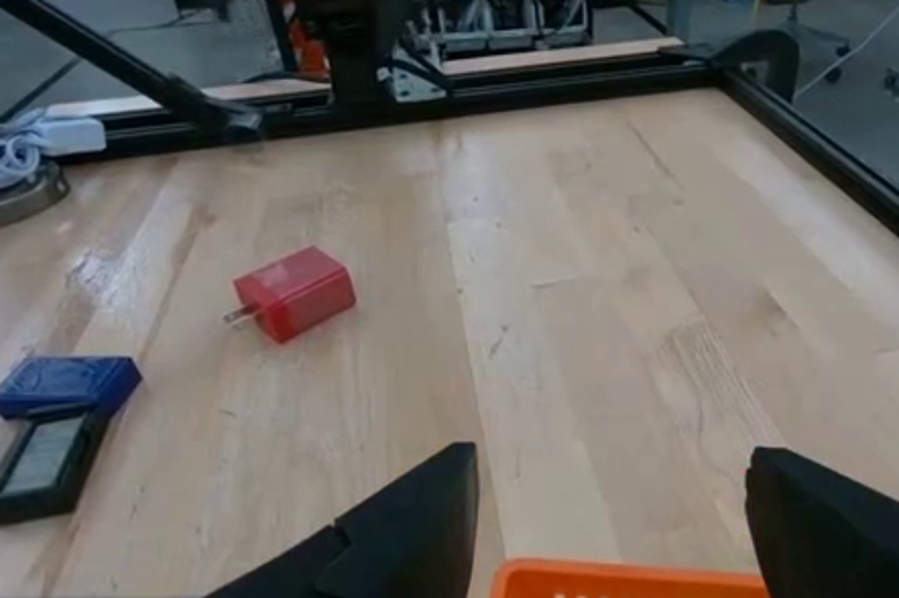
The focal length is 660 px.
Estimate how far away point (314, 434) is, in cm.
33.2
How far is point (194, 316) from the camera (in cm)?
41.5
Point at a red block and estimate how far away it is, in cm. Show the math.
Pixel: (291, 293)
Endpoints: (271, 263), (305, 330)
Span in the image = sqrt((305 - 271)^2 + (330 - 263)^2) = 75 px
True span: about 4.7 cm
Depth = focal length * true span / span in the image = 660 * 4.7 / 75 = 41.4 cm
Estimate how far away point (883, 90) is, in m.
2.96
